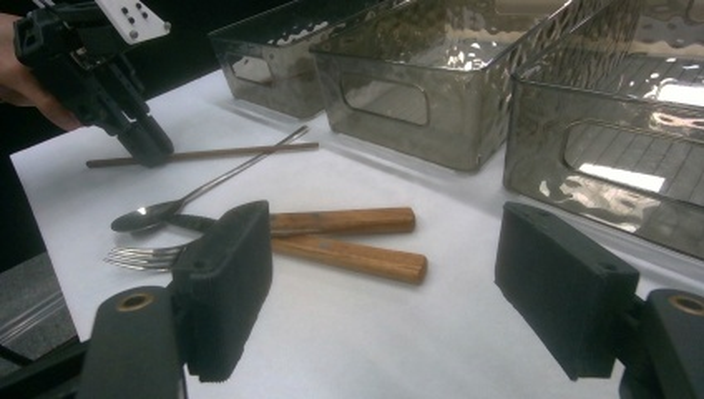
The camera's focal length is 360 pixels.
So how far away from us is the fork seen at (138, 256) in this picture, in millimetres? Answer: ~253 mm
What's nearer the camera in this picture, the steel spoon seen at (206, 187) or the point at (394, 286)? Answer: the point at (394, 286)
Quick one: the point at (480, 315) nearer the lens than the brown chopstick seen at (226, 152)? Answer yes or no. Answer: yes
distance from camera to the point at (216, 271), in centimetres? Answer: ~6.6 cm
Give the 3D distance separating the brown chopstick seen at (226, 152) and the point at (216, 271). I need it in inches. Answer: ~11.9 in
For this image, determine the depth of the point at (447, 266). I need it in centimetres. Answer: ~20.4 cm
